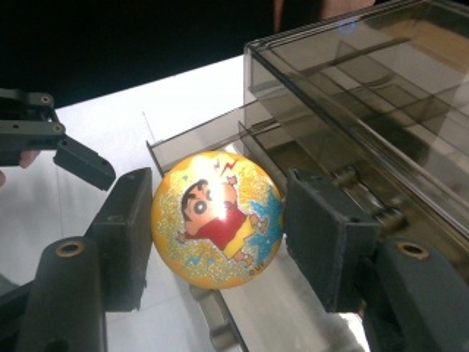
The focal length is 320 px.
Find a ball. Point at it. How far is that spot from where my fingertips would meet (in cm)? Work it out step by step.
Where the fingertips would meet: at (216, 194), depth ≈ 11.2 cm
Ball: at (217, 217), depth ≈ 8.4 cm
Forward = object depth − fingertip depth = 8.4 − 11.2 = -2.8 cm
Right of the fingertips ≈ -0.2 cm
Down from the fingertips ≈ 0.5 cm
Distance = √(forward² + right² + down²) = √((-2.8)² + (-0.2)² + 0.5²) = 2.9 cm
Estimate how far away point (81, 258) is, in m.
0.065
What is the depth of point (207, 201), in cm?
8.5
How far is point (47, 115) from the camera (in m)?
0.206
